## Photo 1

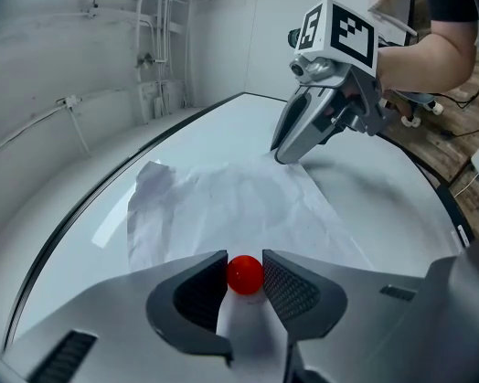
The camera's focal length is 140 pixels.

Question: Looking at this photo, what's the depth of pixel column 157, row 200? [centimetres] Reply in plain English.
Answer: Depth: 13.9cm.

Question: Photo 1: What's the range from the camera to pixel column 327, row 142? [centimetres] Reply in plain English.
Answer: Roughly 29.4cm.

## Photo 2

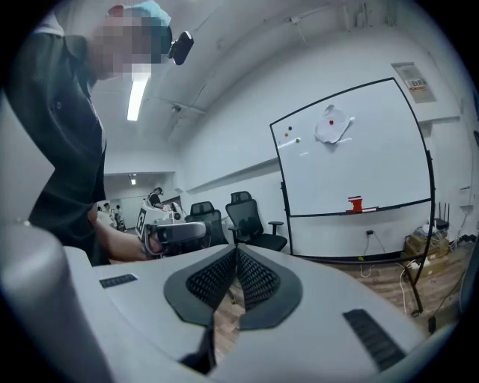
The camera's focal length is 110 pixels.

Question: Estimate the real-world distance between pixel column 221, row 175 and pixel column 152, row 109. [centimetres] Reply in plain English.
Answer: The distance is about 206.8cm.

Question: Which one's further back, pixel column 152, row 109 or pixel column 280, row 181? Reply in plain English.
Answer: Probably pixel column 152, row 109.

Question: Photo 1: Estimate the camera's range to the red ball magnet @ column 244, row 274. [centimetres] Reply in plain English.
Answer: I'd say 10.5cm.

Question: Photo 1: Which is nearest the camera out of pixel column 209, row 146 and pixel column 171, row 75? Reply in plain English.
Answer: pixel column 209, row 146

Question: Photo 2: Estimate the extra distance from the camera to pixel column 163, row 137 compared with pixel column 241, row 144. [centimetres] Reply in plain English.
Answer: I'd say 116.1cm.

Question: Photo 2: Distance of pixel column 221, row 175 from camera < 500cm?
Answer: yes

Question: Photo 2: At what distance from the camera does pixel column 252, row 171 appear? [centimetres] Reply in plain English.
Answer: It's roughly 175.3cm from the lens.

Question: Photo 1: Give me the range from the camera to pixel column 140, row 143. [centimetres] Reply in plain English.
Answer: Depth: 110.5cm.

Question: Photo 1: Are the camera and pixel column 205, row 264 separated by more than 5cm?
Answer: yes

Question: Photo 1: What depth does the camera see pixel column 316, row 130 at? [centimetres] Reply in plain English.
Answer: Maybe 12.4cm.

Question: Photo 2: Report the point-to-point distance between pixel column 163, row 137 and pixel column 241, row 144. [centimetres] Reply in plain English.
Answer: Somewhere around 276.6cm.

